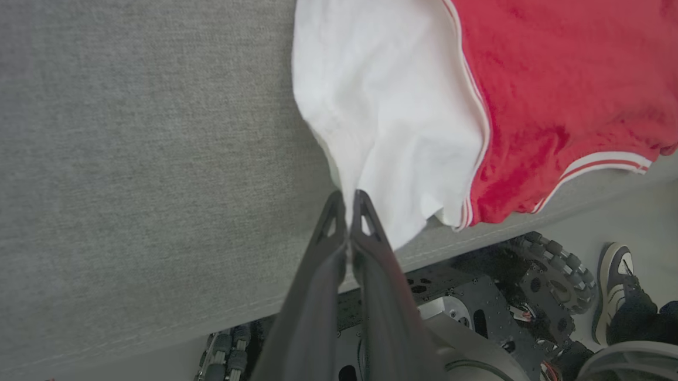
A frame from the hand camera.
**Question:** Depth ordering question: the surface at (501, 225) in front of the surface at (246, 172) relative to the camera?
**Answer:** Nope.

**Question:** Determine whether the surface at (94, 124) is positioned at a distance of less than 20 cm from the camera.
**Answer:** Yep.

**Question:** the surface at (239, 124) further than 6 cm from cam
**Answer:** Yep.

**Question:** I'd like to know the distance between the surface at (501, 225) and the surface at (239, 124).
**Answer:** 19.2 cm.

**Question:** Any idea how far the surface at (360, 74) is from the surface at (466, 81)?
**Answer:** 6.3 cm.

